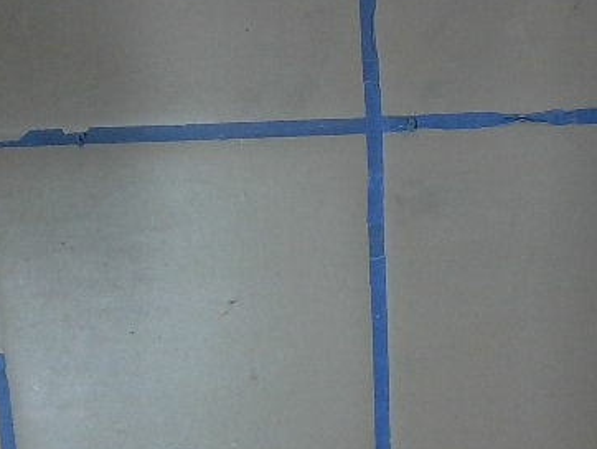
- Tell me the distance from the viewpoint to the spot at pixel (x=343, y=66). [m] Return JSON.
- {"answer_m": 0.464}
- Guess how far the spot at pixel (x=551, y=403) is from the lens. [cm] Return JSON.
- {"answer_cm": 50.1}
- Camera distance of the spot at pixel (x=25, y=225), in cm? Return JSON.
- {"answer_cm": 49.9}
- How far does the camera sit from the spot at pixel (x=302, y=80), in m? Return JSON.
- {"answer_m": 0.467}
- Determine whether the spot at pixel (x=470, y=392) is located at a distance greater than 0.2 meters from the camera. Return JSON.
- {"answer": true}
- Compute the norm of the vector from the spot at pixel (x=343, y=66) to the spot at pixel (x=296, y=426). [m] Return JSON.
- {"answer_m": 0.237}
